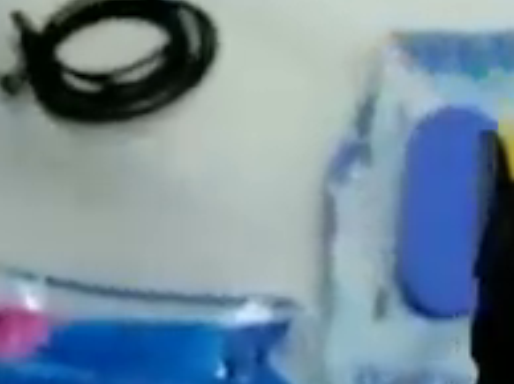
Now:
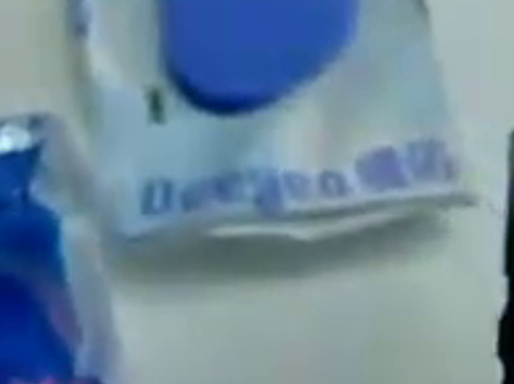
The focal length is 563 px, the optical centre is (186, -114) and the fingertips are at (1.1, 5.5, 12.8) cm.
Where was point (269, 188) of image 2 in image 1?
out of view
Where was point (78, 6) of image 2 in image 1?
[331, 205]
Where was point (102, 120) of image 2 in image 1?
[335, 309]
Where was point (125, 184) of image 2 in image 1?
[344, 368]
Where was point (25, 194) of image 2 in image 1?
[260, 361]
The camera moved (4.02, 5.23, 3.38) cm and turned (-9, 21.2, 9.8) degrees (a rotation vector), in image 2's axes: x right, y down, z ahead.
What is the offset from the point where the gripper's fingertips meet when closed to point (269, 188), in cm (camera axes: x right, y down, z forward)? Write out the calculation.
Same point in image 1: out of view, so can't triangulate
Estimated depth: about 13.1 cm
Right of the camera: about 2.2 cm
Down from the camera: about 7.9 cm
Offset = (right, down, depth) - fingertips = (2.2, 7.9, 13.1) - (1.1, 5.5, 12.8) = (1.1, 2.4, 0.3) cm
Would the fingertips close on that exact spot? no
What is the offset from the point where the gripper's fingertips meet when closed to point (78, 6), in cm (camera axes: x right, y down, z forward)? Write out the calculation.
Same point in image 1: (331, 205)
Lens distortion: too large to triangulate
Estimated depth: about 20.5 cm
Right of the camera: about -4.1 cm
Down from the camera: about 4.5 cm
Offset = (right, down, depth) - fingertips = (-4.1, 4.5, 20.5) - (1.1, 5.5, 12.8) = (-5.2, -1.0, 7.7) cm
Would the fingertips close on that exact spot? no
